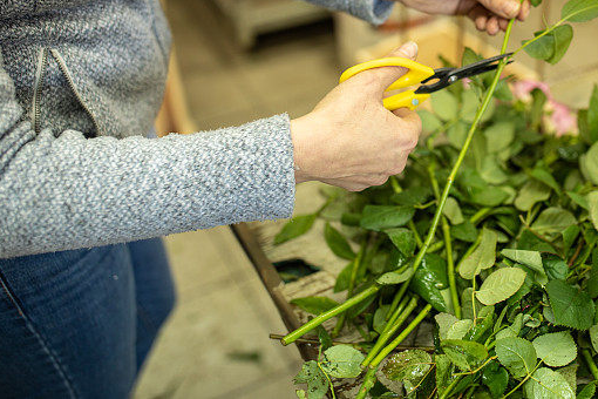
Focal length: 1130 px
What depth would a depth sensor at the camera report for the pruning shears at (x=421, y=78)? Use cm. Round it. Reply in plain English. That's 109 centimetres.
In the real world, how long is the pruning shears at (x=421, y=78)? Use cm. Round it. Reply in plain English. Roughly 16 centimetres.
